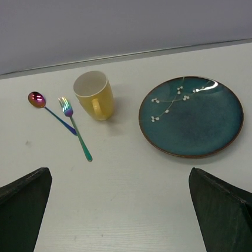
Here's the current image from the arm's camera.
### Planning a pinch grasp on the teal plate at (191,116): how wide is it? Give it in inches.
8.4 inches

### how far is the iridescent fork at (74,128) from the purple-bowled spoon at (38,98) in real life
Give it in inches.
6.0 inches

